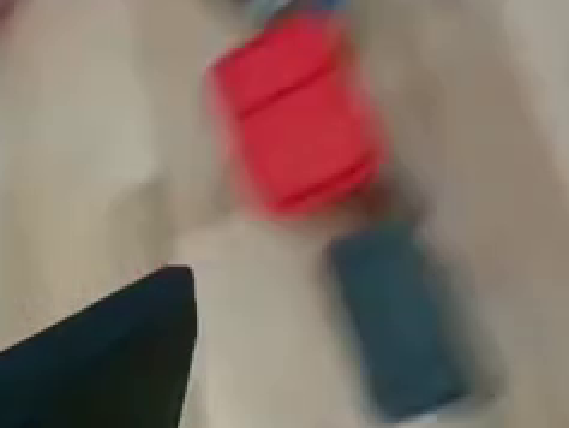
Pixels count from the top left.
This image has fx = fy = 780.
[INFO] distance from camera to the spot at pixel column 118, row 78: 38.8 cm
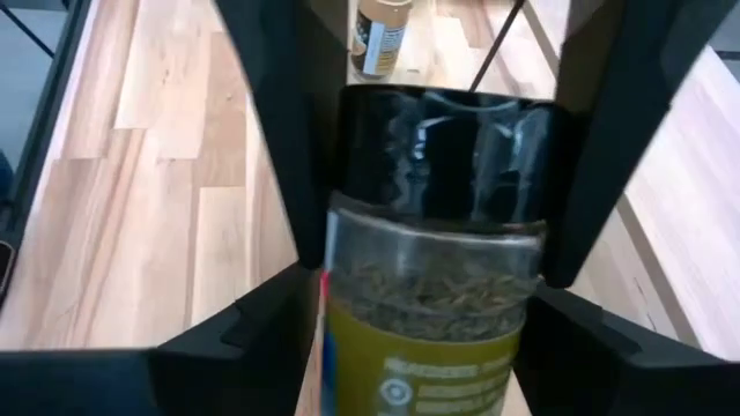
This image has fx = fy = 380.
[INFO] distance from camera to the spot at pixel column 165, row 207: 35.6 cm
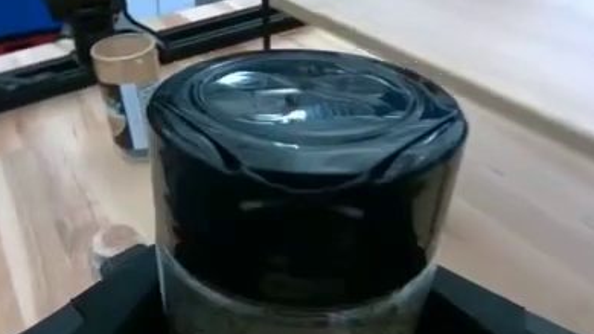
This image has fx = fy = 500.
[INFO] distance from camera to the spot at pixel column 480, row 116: 55.4 cm
